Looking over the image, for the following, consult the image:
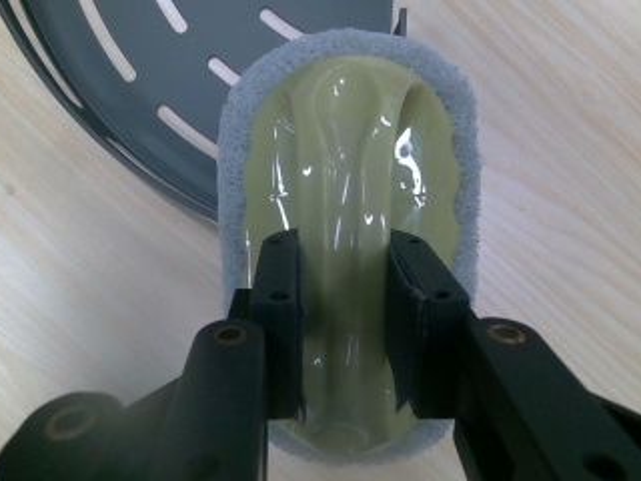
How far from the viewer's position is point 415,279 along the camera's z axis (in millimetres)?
84

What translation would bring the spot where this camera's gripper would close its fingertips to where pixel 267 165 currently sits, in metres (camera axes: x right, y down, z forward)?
(-0.019, -0.028, 0.011)

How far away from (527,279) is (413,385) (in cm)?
21.4

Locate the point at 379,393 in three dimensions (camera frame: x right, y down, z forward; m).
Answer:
(0.014, 0.036, 0.104)

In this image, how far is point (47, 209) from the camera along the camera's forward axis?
252mm

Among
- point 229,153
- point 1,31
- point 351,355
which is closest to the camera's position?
point 351,355

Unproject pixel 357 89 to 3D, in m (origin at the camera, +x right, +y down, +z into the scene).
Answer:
(0.009, -0.037, 0.108)

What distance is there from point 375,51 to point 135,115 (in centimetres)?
16.9

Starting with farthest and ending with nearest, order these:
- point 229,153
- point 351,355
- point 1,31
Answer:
1. point 1,31
2. point 229,153
3. point 351,355

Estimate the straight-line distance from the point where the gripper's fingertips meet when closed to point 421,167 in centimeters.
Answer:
3.9

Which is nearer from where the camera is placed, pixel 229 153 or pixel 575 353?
pixel 229 153

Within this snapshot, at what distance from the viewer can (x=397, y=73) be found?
0.401 ft

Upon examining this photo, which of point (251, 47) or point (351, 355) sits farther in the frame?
point (251, 47)

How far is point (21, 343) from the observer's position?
0.257 m

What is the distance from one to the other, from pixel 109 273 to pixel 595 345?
0.300 metres

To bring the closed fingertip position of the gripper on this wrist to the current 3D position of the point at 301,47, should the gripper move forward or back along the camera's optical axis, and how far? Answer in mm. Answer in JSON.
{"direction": "forward", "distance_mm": 21}

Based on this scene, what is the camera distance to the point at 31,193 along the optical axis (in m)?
0.251

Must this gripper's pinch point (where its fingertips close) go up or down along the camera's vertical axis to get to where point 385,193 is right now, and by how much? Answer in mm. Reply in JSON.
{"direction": "up", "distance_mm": 18}

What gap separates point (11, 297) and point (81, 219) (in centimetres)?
6.5

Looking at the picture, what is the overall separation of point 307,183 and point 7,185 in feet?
0.770

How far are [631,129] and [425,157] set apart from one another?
20.9cm

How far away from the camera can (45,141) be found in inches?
9.81

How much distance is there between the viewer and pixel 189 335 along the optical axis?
0.858ft

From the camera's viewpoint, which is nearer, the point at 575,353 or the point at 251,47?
the point at 251,47

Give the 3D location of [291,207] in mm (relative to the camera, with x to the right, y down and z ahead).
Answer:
(-8, -9, 118)

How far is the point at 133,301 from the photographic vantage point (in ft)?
0.848

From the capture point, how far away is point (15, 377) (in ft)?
0.848
